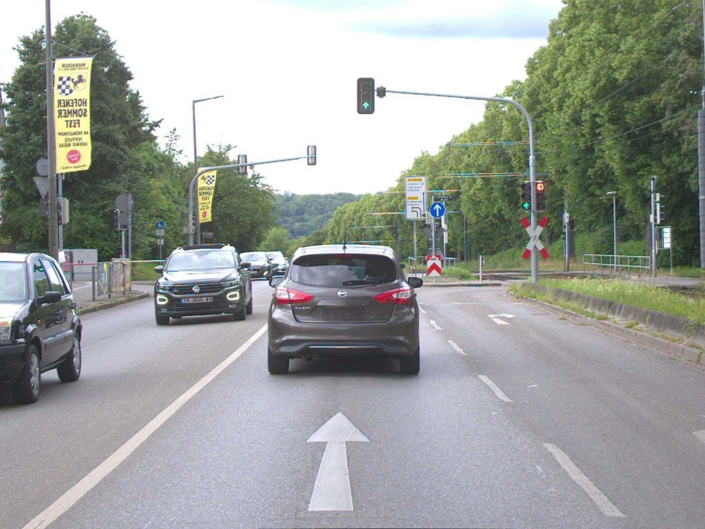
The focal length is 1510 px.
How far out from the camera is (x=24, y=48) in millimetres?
71023

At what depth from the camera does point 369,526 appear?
812cm

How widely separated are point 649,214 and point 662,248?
5.69ft

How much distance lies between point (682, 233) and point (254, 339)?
156 feet

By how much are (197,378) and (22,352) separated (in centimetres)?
258

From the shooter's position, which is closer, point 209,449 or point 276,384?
point 209,449

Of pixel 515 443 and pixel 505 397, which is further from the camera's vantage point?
pixel 505 397

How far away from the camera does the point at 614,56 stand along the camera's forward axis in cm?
7052

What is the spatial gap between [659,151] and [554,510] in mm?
64978

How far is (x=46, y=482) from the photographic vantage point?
9753 millimetres

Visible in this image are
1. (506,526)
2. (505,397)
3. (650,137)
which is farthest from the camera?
(650,137)

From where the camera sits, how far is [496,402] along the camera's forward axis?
1445 centimetres

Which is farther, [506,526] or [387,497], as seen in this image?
[387,497]

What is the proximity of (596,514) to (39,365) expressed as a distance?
8.12 meters

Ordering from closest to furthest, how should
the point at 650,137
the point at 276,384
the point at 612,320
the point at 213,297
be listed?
the point at 276,384
the point at 612,320
the point at 213,297
the point at 650,137

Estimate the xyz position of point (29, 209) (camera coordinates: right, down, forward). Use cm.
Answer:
(-1480, -253, 6939)

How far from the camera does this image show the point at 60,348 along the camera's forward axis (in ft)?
52.1

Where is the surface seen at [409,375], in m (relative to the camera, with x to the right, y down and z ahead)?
(0.66, 1.27, 17.46)

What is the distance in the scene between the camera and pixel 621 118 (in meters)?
70.1

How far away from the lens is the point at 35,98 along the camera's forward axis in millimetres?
68336

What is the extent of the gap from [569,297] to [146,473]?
26.3 meters

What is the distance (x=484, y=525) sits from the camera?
824 cm

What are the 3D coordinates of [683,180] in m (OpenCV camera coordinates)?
(15.34, -3.86, 69.78)
